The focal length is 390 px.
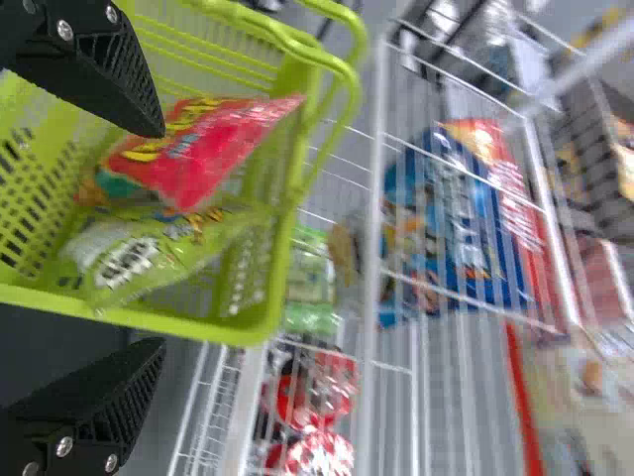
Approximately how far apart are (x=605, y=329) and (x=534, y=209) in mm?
231

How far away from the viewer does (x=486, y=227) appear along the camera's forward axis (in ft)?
1.551

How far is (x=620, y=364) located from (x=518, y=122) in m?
0.408

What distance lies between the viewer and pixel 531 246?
0.464 m

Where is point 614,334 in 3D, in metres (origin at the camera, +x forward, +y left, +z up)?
(0.288, -0.218, -0.074)

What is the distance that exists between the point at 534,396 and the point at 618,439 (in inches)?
2.40

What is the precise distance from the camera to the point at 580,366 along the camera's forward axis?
285 millimetres

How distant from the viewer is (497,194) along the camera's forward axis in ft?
1.598

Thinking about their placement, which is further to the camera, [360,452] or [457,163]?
[457,163]

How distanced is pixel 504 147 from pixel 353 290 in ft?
0.950

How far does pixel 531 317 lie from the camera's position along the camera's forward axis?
43.1 centimetres

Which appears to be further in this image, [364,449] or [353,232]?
[353,232]

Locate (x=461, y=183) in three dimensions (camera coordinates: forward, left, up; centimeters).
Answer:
(49.7, -17.8, 6.6)

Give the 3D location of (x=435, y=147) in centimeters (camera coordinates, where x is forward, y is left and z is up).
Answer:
(52.7, -15.4, 12.0)

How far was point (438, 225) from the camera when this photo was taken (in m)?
0.492

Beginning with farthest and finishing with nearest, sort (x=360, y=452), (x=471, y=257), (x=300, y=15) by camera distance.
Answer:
1. (x=300, y=15)
2. (x=471, y=257)
3. (x=360, y=452)

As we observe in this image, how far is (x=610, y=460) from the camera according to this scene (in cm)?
25.3

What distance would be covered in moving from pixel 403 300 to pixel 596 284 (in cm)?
21.3

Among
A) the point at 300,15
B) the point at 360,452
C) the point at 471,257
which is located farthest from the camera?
the point at 300,15

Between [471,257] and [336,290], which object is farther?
[336,290]

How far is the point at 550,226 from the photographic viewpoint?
0.473 metres

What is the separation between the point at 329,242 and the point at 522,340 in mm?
368

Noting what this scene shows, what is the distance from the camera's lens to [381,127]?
16.02 inches
